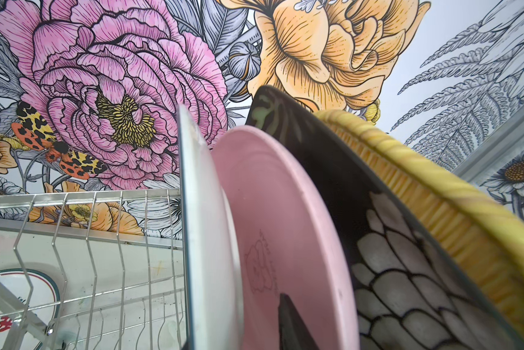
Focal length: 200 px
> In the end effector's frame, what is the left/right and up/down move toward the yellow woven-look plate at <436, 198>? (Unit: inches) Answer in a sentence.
The sideways and vertical offset from the gripper's axis to the yellow woven-look plate at <436, 198> is 3.4 inches right and 1.6 inches up.
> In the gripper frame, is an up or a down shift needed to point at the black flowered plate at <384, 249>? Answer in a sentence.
In the gripper's frame, the vertical direction toward the black flowered plate at <384, 249> is up.
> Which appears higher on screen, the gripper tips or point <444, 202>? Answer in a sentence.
Point <444, 202> is higher in the photo.
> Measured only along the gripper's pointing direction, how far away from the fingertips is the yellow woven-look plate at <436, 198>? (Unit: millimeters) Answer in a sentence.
Moving straight along its axis, the tool tip reaches the level of the yellow woven-look plate at <436, 198> after 20 millimeters.
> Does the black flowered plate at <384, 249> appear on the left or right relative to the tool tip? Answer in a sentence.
Relative to my fingers, the black flowered plate at <384, 249> is on my right.
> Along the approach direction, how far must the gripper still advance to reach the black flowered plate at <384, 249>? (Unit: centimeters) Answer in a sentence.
The approach-axis offset between the TCP and the black flowered plate at <384, 249> is 0.6 centimeters.
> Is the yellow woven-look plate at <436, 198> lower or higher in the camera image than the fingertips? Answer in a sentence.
In the camera image, the yellow woven-look plate at <436, 198> appears higher than the fingertips.
